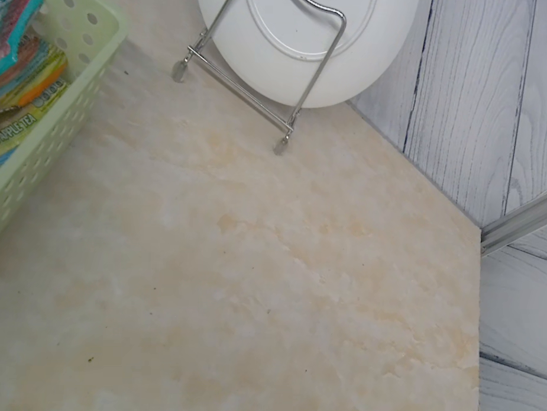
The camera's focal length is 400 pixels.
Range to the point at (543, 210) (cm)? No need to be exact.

56 cm

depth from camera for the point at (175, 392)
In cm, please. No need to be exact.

27 cm

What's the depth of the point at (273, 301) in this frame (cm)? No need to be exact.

35 cm

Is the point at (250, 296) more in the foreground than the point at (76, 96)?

no

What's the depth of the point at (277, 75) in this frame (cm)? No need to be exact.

39 cm

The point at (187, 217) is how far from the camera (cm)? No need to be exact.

34 cm

